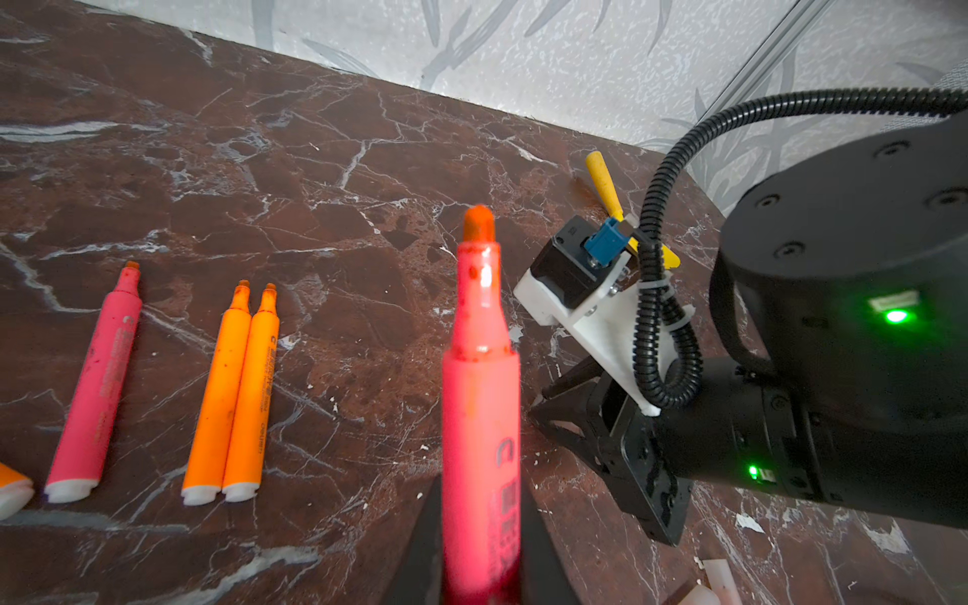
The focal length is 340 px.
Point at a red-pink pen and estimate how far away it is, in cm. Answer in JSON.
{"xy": [82, 448], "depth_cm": 15.1}
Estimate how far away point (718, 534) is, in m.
0.264
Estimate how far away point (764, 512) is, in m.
0.293
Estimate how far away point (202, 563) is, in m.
0.154
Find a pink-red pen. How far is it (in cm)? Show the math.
Location: (482, 366)
Edge pixels: (442, 405), (519, 405)
Size in the image = 519 - 442 = 77 px
True size ≈ 1.4 cm
Depth = focal length · true size / size in the image = 340 · 1.4 / 77 = 6.2 cm
